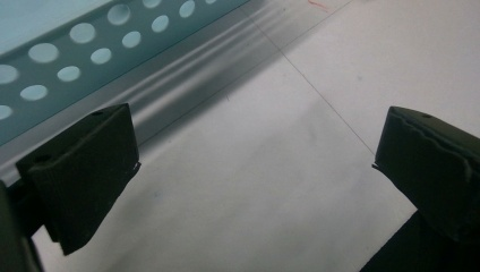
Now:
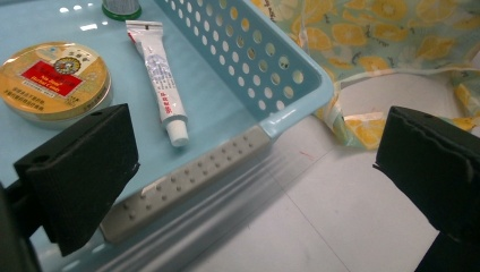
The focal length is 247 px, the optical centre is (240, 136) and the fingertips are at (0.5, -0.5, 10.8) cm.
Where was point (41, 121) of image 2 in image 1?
out of view
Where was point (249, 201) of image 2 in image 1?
[230, 66]
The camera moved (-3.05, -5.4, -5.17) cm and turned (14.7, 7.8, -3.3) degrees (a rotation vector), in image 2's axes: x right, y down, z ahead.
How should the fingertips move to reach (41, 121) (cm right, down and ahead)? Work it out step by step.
Same point in image 1: out of view, so can't triangulate
Depth ~ 17.1 cm
Right of the camera ~ -14.0 cm
Down from the camera ~ -1.0 cm
From the fingertips = (right, down, depth) - fingertips = (-14.0, -1.0, 17.1) - (0.5, -0.5, 10.8) = (-14.5, -0.5, 6.3) cm
Between the fingers? no
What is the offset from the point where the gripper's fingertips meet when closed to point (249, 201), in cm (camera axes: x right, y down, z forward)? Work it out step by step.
Same point in image 1: (230, 66)
Lens distortion: small
Corrected for the turn = (230, 66) rotated by (-14.7, -7.8, 3.3) degrees = (199, 129)
Shift in y = 129 - 201 = -72 px
Pixels from centre = 129 - 136 = -7 px
Depth = (focal length * move down - pixels from centre * move ahead) / shift = (247 * (-5.4) - (-7) * (-5.17)) / (-72) = (-1333.8 - 36.19) / (-72) = -1369.99 / (-72) = 19.0 cm
Right of the camera = (x - centre x) * depth / focal length = (249 - 240) * 19.0 / 247 = 0.7 cm
Down from the camera = (y - centre y) * depth / focal length = (201 - 136) * 19.0 / 247 = 5.0 cm
From the fingertips = (right, down, depth) - fingertips = (0.7, 5.0, 19.0) - (0.5, -0.5, 10.8) = (0.2, 5.5, 8.2) cm
Between the fingers? no
